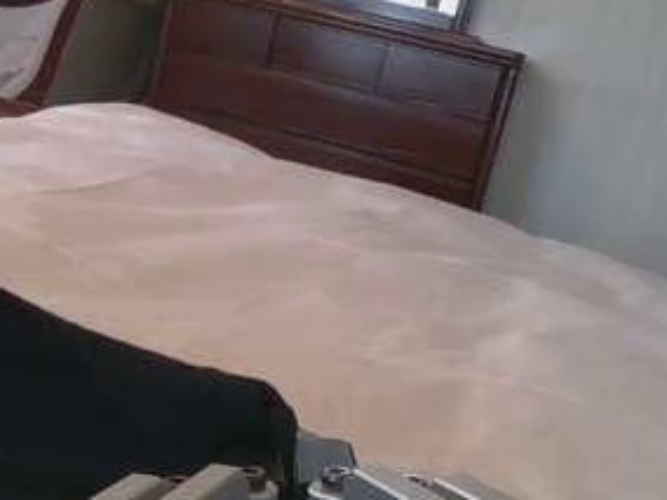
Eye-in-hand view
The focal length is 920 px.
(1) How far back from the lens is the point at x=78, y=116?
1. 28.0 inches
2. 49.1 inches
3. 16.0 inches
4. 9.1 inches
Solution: 2
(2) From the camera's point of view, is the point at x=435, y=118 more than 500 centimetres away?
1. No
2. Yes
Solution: 1
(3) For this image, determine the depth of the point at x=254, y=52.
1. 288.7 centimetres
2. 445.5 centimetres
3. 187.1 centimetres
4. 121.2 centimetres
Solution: 1
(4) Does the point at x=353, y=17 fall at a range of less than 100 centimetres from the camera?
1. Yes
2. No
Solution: 2
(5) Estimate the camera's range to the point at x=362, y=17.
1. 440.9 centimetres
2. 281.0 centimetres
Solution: 2
